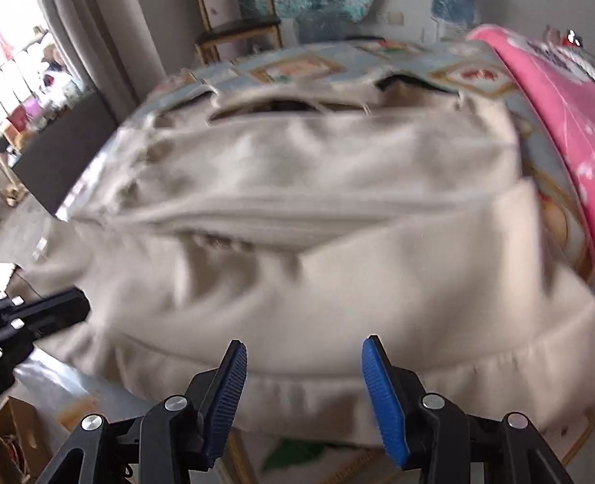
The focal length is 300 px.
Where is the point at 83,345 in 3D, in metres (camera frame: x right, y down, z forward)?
(-0.150, 0.067, 0.159)

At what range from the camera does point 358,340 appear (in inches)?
5.71

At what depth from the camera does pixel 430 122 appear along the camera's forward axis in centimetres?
25.5

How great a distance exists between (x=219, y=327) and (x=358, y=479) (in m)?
0.12

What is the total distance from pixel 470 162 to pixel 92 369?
31.8 cm

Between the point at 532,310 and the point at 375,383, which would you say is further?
the point at 532,310

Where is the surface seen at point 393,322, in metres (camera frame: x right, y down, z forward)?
(0.049, 0.040, 0.142)

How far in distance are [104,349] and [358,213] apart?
186mm

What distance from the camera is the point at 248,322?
0.16m

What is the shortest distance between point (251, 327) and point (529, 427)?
0.464ft

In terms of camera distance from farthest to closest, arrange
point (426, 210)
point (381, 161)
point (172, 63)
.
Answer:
point (172, 63) > point (381, 161) > point (426, 210)

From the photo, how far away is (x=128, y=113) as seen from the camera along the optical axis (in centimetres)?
136.4

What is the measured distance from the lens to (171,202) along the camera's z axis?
0.25 meters

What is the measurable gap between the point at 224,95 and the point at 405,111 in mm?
215

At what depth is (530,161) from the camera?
8.30 inches

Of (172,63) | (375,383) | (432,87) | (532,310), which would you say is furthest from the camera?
(172,63)

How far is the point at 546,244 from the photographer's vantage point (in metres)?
0.12

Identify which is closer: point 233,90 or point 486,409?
point 486,409

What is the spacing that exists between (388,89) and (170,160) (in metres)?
0.25

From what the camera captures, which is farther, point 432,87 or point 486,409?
point 432,87

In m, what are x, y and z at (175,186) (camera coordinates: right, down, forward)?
(-0.114, -0.054, 0.262)

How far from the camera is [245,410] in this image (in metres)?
0.13

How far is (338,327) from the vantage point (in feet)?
0.50
